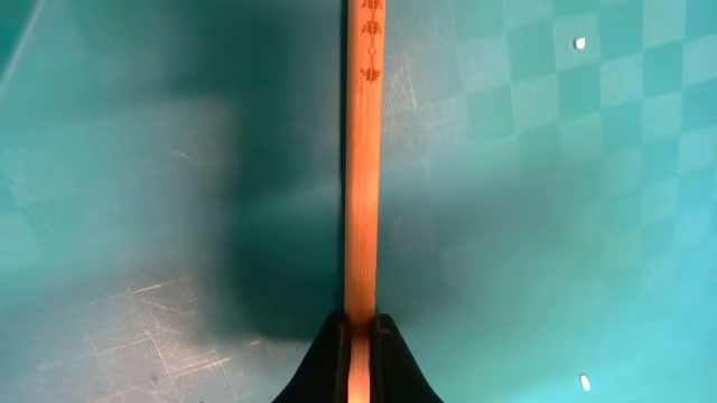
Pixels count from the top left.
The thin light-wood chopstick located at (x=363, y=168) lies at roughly 8.3 cm from the camera.
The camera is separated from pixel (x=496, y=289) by 10.3 cm.
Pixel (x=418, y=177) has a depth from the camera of 9.0 cm.
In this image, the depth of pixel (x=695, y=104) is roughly 10.1 cm.
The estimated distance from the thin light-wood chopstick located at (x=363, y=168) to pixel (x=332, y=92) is 1.8 cm.
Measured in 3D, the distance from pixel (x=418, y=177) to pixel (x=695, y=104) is 8.3 cm.
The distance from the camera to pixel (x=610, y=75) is 9.3 cm.
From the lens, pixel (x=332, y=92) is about 8.1 cm away.
